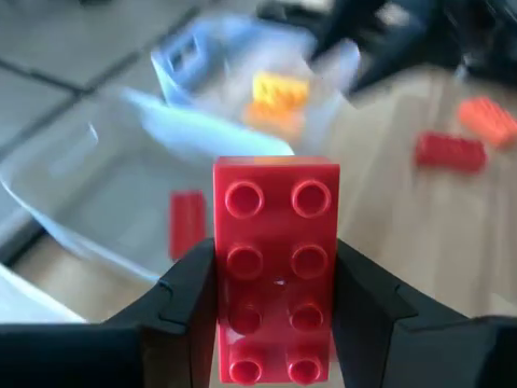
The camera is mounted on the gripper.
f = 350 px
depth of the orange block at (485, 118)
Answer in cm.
about 38.7 cm

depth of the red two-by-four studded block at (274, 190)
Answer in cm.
about 8.7 cm

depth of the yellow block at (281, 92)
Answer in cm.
about 40.4 cm

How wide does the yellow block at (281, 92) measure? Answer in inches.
about 1.4 in

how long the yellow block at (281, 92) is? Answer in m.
about 0.066 m

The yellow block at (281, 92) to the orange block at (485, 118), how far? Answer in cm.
about 23.0 cm

